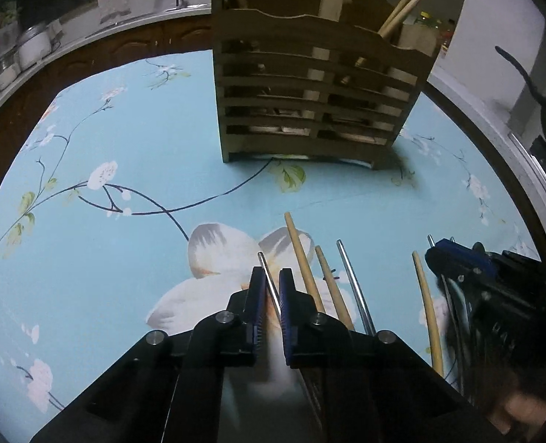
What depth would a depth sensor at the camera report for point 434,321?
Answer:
11.8 cm.
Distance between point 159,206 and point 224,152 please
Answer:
6.5 cm.
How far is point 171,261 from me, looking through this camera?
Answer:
12.5 cm.
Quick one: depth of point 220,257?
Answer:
13.0 cm.
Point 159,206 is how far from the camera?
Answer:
14.4 cm.
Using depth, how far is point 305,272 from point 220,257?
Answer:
5.1 cm.
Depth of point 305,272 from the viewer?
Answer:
13.2 cm.
